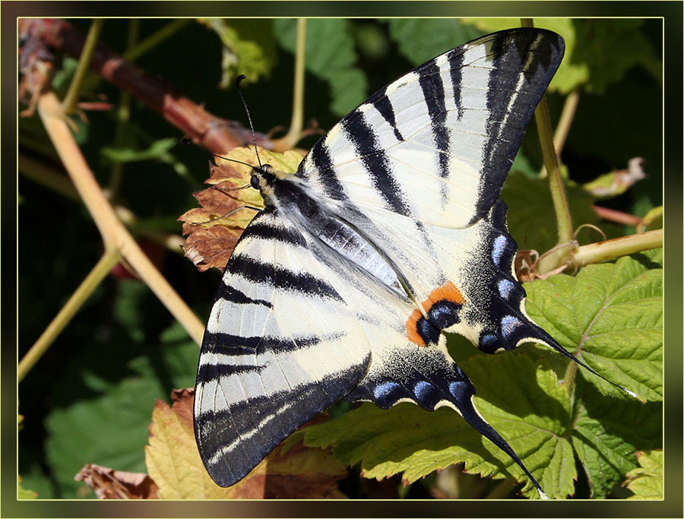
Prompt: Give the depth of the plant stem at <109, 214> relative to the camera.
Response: 14.6 cm

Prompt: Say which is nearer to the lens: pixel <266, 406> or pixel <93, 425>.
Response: pixel <266, 406>

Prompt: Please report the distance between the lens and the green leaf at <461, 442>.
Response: 12.1 cm

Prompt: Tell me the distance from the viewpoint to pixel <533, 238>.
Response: 14.3 cm

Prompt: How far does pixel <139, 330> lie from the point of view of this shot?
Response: 19.0 cm

